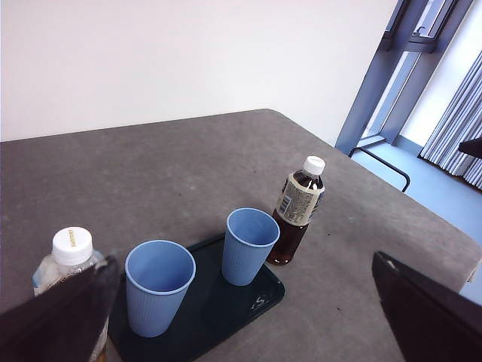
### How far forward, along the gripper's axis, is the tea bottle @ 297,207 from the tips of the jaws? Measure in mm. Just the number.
398

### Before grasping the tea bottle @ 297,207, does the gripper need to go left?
Nope

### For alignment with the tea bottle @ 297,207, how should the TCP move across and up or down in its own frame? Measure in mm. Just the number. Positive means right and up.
[81, -163]

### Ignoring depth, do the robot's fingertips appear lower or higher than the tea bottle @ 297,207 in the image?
Lower

